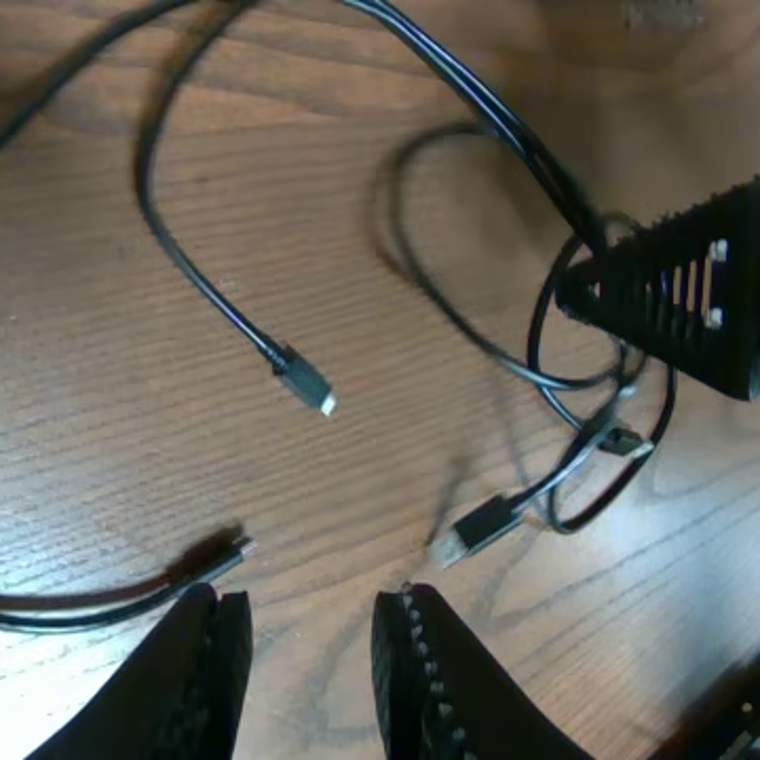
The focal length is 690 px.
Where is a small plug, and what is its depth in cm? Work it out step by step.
Pixel: (296, 372)
Endpoints: (285, 361), (333, 409)
Size in the image = √((333 − 285)² + (409 − 361)²) = 68 px
True size ≈ 2.6 cm
Distance from the camera = focal length × true size / size in the image = 690 × 2.6 / 68 = 26.4 cm
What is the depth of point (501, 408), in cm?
31.7
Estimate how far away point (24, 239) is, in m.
0.201
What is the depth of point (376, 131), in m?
0.270
